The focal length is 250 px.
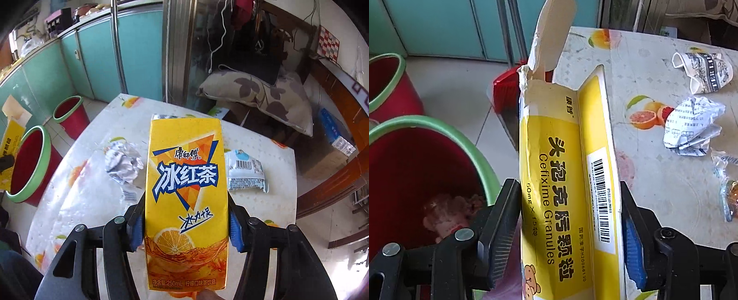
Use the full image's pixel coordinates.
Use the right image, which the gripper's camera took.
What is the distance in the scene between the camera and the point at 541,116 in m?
0.115

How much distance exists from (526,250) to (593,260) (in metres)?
0.030

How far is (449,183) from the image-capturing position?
39.8 centimetres

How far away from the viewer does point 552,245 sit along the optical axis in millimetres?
101

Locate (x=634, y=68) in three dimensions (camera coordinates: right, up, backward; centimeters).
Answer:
(12.2, 12.1, -35.3)

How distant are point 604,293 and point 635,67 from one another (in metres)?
0.334

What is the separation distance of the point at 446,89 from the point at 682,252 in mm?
1000

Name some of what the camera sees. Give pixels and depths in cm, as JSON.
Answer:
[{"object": "large red bin", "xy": [404, 202], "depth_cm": 36.4}, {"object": "torn yellow medicine box", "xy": [564, 202], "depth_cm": 10.9}]

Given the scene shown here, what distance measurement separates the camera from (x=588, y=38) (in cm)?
38.6

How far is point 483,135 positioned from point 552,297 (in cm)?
77.1

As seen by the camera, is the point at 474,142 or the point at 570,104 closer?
the point at 570,104

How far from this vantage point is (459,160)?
0.318 metres

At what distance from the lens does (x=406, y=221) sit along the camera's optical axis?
373mm

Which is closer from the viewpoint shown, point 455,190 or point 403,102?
point 455,190

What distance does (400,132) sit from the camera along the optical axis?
0.926 feet

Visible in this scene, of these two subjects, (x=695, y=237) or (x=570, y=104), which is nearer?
(x=570, y=104)

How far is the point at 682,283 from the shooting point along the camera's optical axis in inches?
2.24

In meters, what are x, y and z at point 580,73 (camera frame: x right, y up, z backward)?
(0.038, 0.110, -0.351)
